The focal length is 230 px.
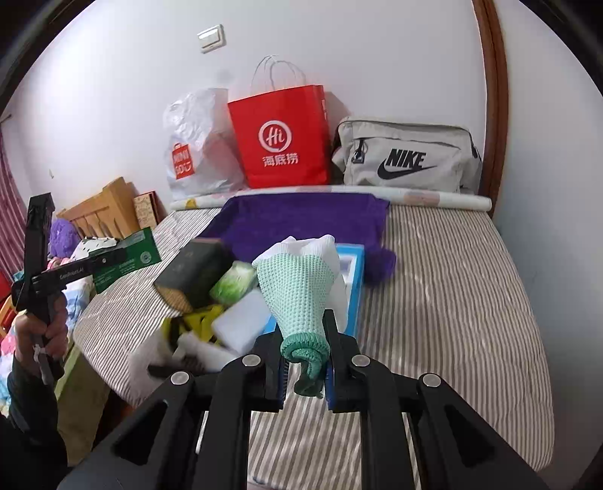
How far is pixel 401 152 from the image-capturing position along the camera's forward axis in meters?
0.450

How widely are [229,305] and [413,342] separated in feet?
0.836

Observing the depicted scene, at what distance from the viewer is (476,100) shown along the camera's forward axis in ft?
1.331

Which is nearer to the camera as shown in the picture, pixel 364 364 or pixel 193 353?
pixel 364 364

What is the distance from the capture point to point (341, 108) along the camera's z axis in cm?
54.0

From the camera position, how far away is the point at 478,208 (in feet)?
1.393

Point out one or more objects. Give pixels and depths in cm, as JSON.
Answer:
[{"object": "blue box", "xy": [354, 264], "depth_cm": 28.4}, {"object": "dark green block", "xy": [192, 267], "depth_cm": 32.0}, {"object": "white sponge", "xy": [241, 320], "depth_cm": 26.4}, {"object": "purple towel", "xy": [301, 218], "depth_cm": 48.7}, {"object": "green packet", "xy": [130, 259], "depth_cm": 24.7}]

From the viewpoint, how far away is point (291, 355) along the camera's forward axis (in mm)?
84

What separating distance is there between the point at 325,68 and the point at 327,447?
75.6 cm

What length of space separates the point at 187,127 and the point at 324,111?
0.377 m

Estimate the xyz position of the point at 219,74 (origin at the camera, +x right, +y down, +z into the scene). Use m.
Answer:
(-0.263, -0.555, 0.511)

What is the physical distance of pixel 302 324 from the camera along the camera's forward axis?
0.291 feet

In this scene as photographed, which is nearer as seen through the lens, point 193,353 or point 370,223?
point 193,353

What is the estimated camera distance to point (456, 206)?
0.443m

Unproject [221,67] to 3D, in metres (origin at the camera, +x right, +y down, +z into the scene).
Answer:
(-0.256, -0.572, 0.494)

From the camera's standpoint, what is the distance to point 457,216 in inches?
17.15

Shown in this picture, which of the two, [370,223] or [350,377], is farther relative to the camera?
[370,223]

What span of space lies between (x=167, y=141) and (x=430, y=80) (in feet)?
2.514
